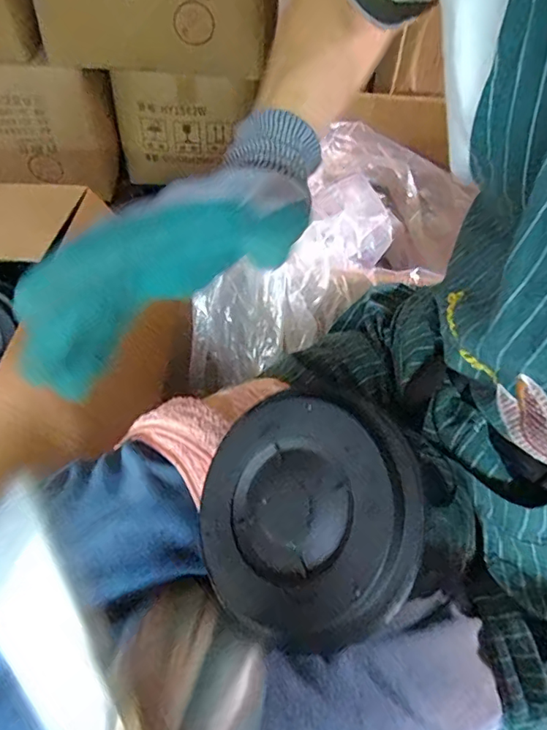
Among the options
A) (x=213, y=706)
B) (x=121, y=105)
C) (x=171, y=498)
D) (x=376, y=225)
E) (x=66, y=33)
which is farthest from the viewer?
(x=121, y=105)

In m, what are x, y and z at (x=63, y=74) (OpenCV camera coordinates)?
(-0.584, -0.810, 1.437)

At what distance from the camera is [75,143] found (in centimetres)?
155.9

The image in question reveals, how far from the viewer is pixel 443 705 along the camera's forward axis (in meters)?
0.286

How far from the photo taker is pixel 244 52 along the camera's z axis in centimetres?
138.0

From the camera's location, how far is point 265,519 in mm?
260

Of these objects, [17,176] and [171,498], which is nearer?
[171,498]

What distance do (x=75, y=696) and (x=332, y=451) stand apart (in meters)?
0.143

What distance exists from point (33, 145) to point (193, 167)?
0.480 m

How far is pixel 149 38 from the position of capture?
1.337 metres

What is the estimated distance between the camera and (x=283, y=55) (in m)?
0.328

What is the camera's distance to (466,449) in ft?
1.129

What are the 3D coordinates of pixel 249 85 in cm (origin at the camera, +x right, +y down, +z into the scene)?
(-6.7, -79.1, 146.2)

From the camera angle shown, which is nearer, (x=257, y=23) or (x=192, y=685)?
(x=192, y=685)

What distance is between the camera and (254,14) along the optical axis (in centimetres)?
131.8

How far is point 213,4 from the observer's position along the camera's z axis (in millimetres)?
1234

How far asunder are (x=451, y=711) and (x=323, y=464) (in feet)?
0.550

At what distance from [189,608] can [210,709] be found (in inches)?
1.48

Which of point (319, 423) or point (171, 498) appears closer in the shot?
point (319, 423)

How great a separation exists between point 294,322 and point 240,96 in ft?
3.751

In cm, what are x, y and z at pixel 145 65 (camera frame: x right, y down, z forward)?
(-35.0, -81.7, 140.6)

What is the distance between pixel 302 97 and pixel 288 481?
231 mm

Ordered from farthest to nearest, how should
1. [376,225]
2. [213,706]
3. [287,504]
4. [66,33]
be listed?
[66,33] → [376,225] → [287,504] → [213,706]
